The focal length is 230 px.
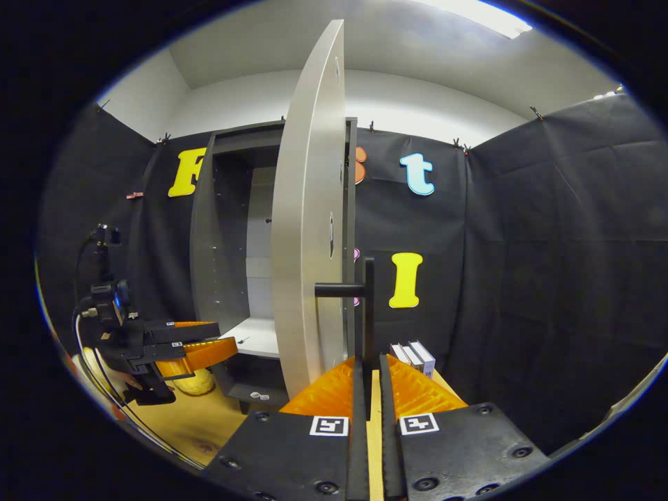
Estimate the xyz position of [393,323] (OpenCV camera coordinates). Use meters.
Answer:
(0.293, 0.423, 1.045)

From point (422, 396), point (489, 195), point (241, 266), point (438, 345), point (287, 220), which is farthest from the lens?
point (438, 345)

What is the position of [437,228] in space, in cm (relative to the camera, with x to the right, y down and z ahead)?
(53.5, -13.4, 107.1)

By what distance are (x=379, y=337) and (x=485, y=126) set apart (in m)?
1.813

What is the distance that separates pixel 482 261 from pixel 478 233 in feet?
0.579

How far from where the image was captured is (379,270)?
1.046 meters

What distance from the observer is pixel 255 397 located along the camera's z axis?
46.9 centimetres

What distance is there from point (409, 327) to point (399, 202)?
0.733 meters

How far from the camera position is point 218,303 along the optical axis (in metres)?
0.555

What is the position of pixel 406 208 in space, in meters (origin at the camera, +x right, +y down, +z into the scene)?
(0.359, -0.244, 1.066)

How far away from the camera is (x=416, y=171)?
1078 mm

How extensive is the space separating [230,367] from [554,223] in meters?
1.268

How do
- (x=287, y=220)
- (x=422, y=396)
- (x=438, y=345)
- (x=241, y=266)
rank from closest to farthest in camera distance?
(x=422, y=396)
(x=287, y=220)
(x=241, y=266)
(x=438, y=345)

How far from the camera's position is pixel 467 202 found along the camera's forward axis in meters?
1.086

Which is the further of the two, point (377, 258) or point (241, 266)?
point (377, 258)

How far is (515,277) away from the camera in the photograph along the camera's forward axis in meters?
0.739

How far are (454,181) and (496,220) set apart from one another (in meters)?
0.372

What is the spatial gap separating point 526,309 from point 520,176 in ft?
2.252

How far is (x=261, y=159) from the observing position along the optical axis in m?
0.641

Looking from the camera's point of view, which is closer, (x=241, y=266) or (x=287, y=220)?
(x=287, y=220)

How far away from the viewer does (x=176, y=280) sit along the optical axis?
3.154 feet

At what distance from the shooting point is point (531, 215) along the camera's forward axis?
25.76 inches

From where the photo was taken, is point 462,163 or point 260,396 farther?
point 462,163
